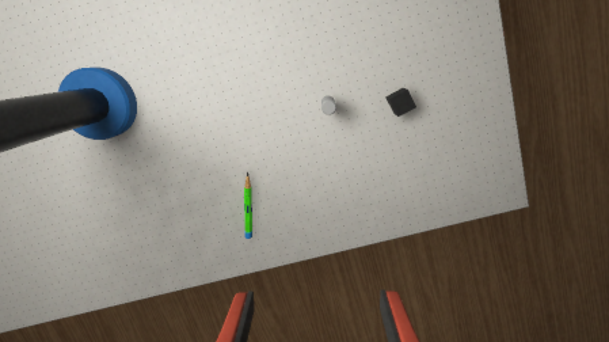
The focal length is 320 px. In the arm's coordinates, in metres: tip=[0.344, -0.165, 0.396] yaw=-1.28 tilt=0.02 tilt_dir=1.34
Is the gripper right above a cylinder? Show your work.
Cylinder: at (328, 105)
Going straight down, the gripper lands at: (319, 118)
Offset right in the image ≈ 0.011 m
Offset up in the image ≈ 0.024 m
Image right, in the arm's axes = (cos(yaw), sin(yaw)) = (cos(-1.28), sin(-1.28)) = (0.287, -0.958)
Image up, in the arm's axes = (-sin(yaw), cos(yaw)) = (0.958, 0.287)
Move = offset right × image right + offset up × image up = 0.011 × (0.287, -0.958) + 0.024 × (0.958, 0.287) = (0.026, -0.004) m
Goal = tip + move = (0.344, -0.165) + (0.026, -0.004) = (0.370, -0.169) m
Distance to move = √(0.026² + (-0.004)²) = 0.026 m
Lined up (within 0.02 m)? 0.026 ≥ 0.02, so no
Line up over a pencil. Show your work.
Pencil: at (247, 208)
Going straight down, the gripper lands at: (319, 118)
Offset right in the image ≈ -0.097 m
Offset up in the image ≈ -0.119 m
Image right, in the arm's axes = (cos(yaw), sin(yaw)) = (cos(-1.28), sin(-1.28)) = (0.287, -0.958)
Image up, in the arm's axes = (-sin(yaw), cos(yaw)) = (0.958, 0.287)
Move = offset right × image right + offset up × image up = -0.097 × (0.287, -0.958) + (-0.119) × (0.958, 0.287) = (-0.142, 0.059) m
Goal = tip + move = (0.344, -0.165) + (-0.142, 0.059) = (0.202, -0.106) m
Distance to move = √((-0.142)² + 0.059²) = 0.154 m
Lined up to begin with (within 0.02 m)? 0.154 ≥ 0.02, so no
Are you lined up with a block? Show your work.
Block: at (400, 102)
Going straight down, the gripper lands at: (319, 118)
Offset right in the image ≈ 0.098 m
Offset up in the image ≈ 0.023 m
Image right, in the arm's axes = (cos(yaw), sin(yaw)) = (cos(-1.28), sin(-1.28)) = (0.287, -0.958)
Image up, in the arm's axes = (-sin(yaw), cos(yaw)) = (0.958, 0.287)
Move = offset right × image right + offset up × image up = 0.098 × (0.287, -0.958) + 0.023 × (0.958, 0.287) = (0.050, -0.087) m
Goal = tip + move = (0.344, -0.165) + (0.050, -0.087) = (0.394, -0.252) m
Distance to move = √(0.050² + (-0.087)²) = 0.100 m
Lined up (within 0.02 m)? 0.100 ≥ 0.02, so no
